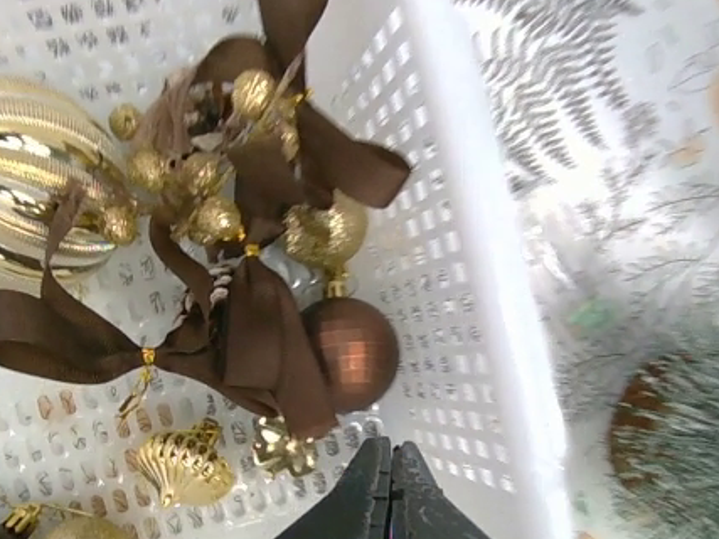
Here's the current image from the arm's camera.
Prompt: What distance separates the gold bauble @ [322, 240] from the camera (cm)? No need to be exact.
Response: Somewhere near 26 centimeters.

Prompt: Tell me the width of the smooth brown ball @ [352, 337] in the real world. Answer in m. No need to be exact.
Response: Just about 0.03 meters.

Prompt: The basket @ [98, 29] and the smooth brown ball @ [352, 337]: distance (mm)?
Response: It comes to 177 millimeters.

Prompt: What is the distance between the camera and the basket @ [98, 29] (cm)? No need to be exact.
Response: Looks like 28 centimeters.

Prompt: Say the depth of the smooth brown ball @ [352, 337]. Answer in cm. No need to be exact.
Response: The smooth brown ball @ [352, 337] sits about 25 centimeters away.

